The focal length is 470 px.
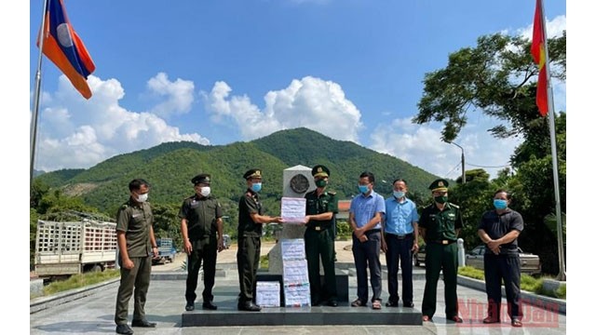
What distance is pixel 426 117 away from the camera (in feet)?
71.5

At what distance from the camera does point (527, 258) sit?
1471cm

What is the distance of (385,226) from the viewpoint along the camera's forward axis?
6199 millimetres

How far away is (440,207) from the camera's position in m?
6.02

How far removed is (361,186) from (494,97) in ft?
55.1

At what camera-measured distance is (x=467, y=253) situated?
19.9 metres

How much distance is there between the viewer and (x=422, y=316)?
5.69 metres

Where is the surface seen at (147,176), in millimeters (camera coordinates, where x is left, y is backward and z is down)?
(25525, -79625, 1501)

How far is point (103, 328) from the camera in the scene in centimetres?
564

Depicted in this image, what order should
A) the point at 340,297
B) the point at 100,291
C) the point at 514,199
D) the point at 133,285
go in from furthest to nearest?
the point at 514,199, the point at 100,291, the point at 340,297, the point at 133,285

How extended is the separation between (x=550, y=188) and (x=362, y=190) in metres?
14.1

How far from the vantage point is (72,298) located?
28.6 feet

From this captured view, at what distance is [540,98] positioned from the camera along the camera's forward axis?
9.74 meters

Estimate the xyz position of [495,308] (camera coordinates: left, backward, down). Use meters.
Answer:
(-2.46, -5.84, 1.75)

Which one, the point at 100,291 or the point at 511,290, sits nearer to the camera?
the point at 511,290

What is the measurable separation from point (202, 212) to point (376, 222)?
86.5 inches

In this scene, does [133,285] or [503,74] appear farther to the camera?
[503,74]

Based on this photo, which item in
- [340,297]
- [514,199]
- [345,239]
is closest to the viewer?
[340,297]

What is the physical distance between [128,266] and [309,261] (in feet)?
7.35

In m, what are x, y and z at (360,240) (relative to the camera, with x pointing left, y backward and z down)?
(-0.80, -6.00, 0.94)

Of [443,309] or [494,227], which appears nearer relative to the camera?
[494,227]

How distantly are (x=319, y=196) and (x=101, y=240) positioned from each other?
16.5m

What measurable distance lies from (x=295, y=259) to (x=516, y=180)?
15.5m
